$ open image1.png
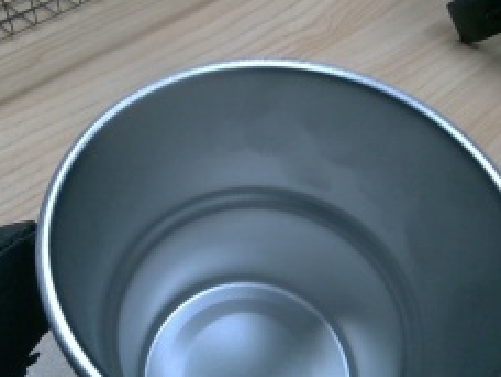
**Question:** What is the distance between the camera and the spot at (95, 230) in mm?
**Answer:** Estimated at 81 millimeters.

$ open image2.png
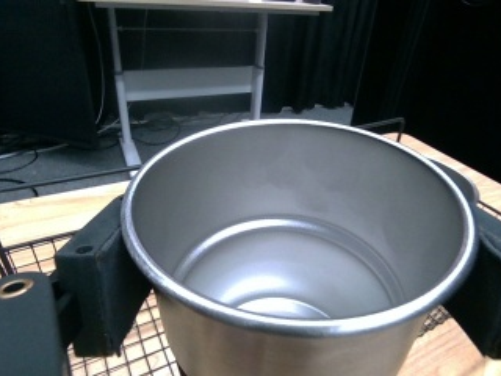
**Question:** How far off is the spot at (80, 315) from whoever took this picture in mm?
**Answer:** Somewhere near 66 millimeters.

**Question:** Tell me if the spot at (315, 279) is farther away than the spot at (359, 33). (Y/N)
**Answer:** N

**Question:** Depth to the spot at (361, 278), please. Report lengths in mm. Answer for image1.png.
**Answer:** 123 millimeters or so.

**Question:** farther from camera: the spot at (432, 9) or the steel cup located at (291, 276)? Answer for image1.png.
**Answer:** The spot at (432, 9) is the more distant one.

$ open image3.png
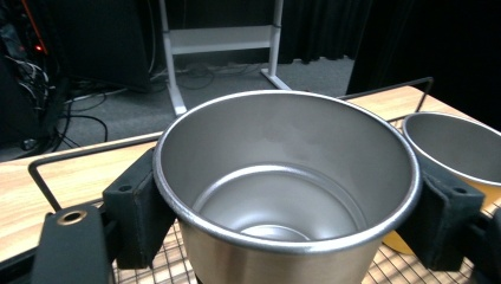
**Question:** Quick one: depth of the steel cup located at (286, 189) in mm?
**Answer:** It's roughly 132 millimeters from the lens.

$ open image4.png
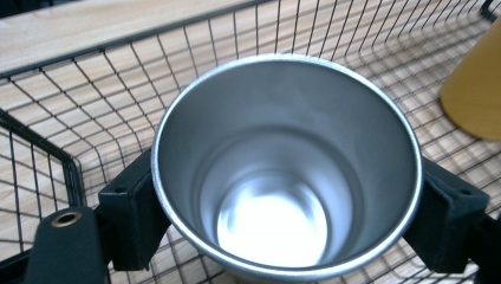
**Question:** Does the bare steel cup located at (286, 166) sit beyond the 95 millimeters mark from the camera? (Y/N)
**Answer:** Y

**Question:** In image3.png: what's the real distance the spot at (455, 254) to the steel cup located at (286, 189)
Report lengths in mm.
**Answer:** That's roughly 74 millimeters.

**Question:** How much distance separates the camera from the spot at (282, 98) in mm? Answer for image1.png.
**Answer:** Close to 104 millimeters.

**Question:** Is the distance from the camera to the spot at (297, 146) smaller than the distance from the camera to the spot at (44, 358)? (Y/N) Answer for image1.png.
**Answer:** Y

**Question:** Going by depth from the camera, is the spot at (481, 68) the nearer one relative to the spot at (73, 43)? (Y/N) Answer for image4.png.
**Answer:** Y

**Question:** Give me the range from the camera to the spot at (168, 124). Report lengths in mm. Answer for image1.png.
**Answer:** The camera is 94 millimeters from the spot at (168, 124).

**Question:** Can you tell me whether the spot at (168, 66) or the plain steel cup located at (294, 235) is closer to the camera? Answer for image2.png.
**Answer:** The plain steel cup located at (294, 235) is in front.

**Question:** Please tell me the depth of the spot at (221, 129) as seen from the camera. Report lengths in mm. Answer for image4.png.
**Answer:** Around 99 millimeters.

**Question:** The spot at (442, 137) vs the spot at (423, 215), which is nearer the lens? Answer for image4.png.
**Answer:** The nearer one is the spot at (423, 215).

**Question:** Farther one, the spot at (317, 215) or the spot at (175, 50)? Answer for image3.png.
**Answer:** The spot at (175, 50) sits farther back.

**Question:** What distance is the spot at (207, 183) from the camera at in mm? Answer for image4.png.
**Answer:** About 105 millimeters from the camera.

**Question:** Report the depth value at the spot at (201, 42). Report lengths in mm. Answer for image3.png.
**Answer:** I'd estimate 1585 millimeters.

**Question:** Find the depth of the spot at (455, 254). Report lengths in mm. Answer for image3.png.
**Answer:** Roughly 66 millimeters.

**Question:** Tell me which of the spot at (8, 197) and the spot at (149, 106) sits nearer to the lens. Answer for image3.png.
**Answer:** The spot at (8, 197), by the look of it.

